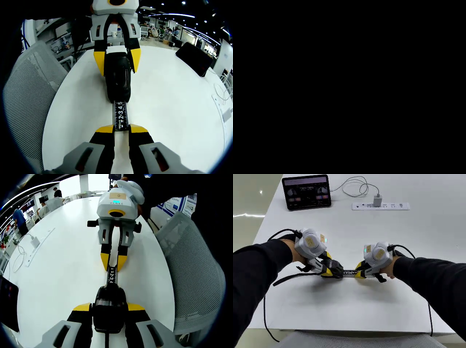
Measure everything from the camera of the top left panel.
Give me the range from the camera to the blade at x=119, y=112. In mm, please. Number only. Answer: 134
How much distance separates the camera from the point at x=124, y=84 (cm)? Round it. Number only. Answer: 12
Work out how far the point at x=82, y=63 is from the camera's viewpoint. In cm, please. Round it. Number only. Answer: 29
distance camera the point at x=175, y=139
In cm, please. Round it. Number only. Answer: 9
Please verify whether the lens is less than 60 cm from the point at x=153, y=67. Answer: yep
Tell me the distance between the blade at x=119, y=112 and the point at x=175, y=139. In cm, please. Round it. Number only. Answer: 12
